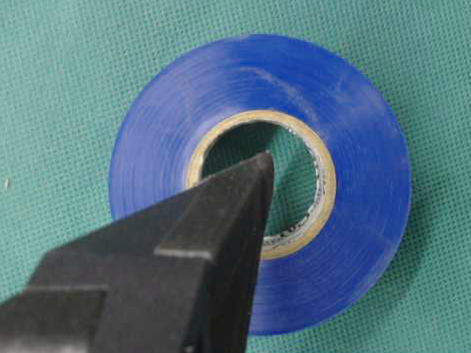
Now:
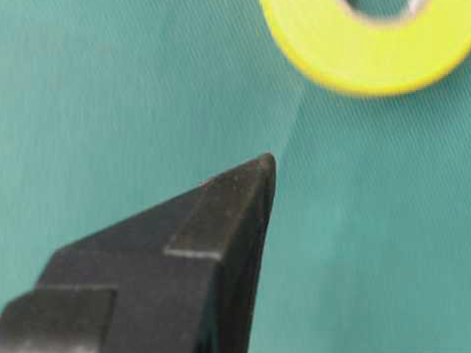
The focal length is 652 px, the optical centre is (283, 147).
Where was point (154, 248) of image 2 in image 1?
on the gripper
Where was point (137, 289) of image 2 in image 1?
on the gripper
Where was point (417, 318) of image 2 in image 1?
out of view
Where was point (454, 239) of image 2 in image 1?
out of view
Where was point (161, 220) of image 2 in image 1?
on the gripper
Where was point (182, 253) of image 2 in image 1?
on the gripper
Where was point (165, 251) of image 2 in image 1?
on the gripper
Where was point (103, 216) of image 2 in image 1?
out of view
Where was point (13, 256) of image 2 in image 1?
out of view
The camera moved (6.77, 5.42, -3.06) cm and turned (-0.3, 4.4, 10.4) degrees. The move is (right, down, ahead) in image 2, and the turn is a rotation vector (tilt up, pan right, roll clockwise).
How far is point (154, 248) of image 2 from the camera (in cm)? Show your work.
Match in image 1: it moves with the camera, so can't triangulate
Depth: about 8.9 cm
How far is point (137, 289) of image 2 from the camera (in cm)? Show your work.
Match in image 1: it moves with the camera, so can't triangulate
Depth: about 7.9 cm
